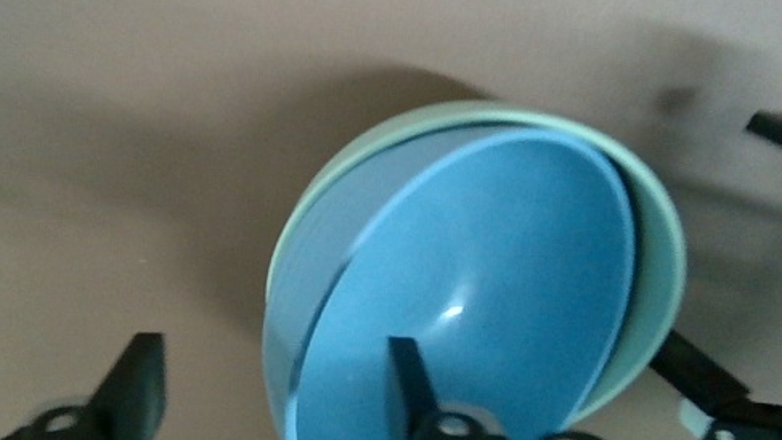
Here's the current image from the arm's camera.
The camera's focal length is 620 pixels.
left/right shift for the green bowl at (659, 278): 124 millimeters to the right
the blue bowl at (480, 243) lateral position vs fingertips: 70 millimeters to the right
the blue bowl at (480, 243) ahead of fingertips along the approach axis: 61 millimeters
the green bowl at (659, 278) distance from viewpoint: 203 millimeters
Up or down in image to aim the fingers at the green bowl at (659, 278): up
